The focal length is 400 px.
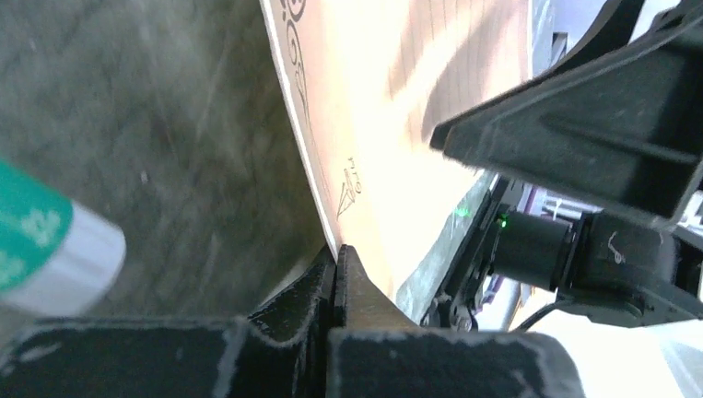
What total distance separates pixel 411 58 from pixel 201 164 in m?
0.112

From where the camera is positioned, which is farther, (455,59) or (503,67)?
(503,67)

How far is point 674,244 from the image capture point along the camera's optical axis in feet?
0.940

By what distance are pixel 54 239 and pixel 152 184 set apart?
0.032 metres

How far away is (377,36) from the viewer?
0.152 metres

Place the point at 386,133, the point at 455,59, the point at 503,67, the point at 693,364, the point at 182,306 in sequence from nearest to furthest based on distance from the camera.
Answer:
the point at 182,306 < the point at 386,133 < the point at 455,59 < the point at 503,67 < the point at 693,364

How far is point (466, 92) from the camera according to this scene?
0.246 meters

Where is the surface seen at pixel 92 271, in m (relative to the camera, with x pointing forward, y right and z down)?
(0.070, -0.046, 0.013)

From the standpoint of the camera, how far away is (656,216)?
132 mm

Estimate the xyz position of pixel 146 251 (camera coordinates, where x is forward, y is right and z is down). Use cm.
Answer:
(9.8, -5.1, 1.3)

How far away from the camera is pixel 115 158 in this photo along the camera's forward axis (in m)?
0.087

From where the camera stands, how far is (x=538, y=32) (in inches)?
14.51

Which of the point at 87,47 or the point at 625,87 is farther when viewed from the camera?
the point at 625,87

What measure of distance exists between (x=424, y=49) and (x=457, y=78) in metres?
0.048

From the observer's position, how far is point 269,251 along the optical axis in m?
0.135

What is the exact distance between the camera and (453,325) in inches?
12.75

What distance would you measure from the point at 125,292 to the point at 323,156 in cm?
7.4

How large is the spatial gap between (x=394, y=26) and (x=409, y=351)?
15.4 cm

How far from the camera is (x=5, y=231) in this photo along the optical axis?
5.9 cm

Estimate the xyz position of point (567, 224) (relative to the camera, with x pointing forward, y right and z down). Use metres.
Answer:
(0.334, 0.183, 0.022)

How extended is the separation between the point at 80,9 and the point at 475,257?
12.12 inches

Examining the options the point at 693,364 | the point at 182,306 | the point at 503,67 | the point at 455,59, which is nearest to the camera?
the point at 182,306

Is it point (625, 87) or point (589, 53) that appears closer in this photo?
point (625, 87)
